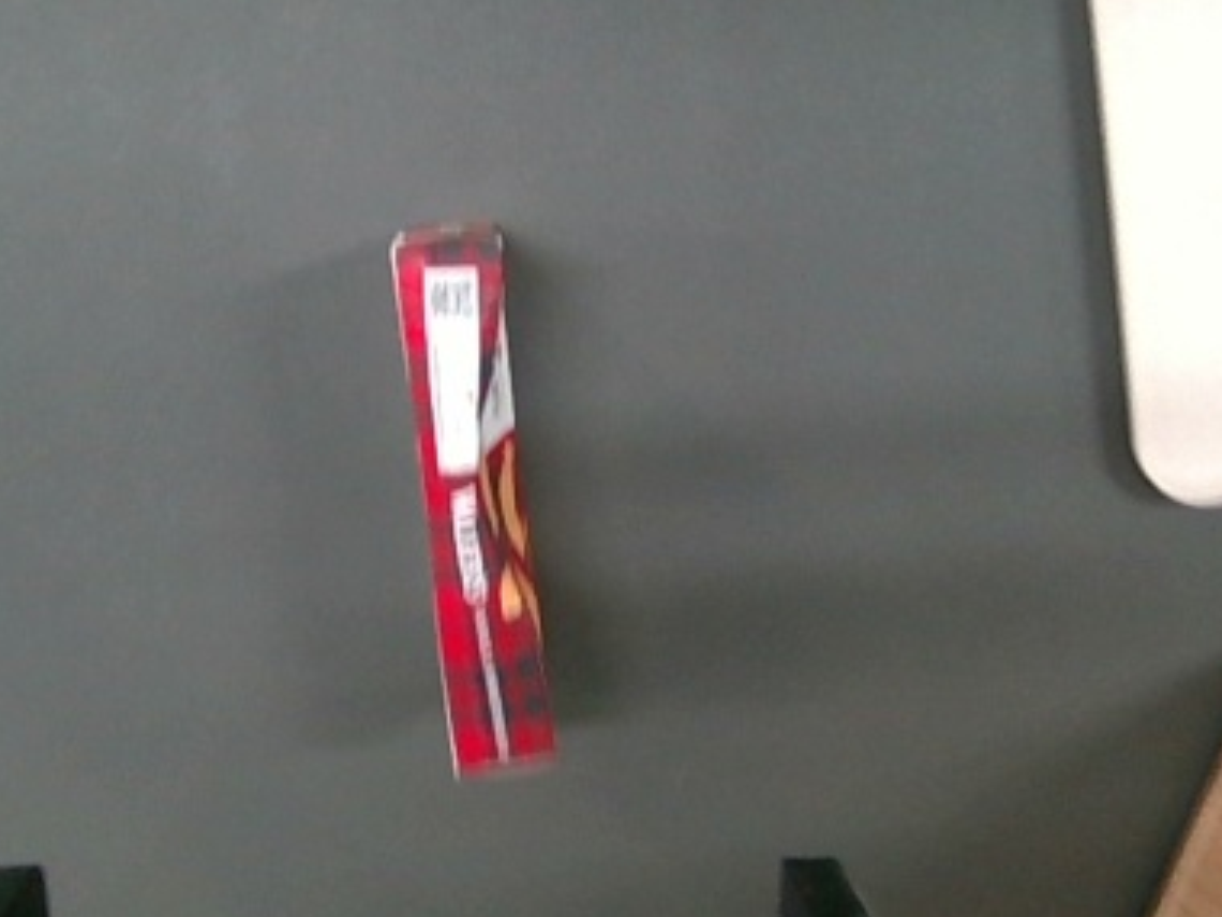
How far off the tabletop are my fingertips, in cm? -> 41.0
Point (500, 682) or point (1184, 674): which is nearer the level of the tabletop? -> point (1184, 674)
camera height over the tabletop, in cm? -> 55.9
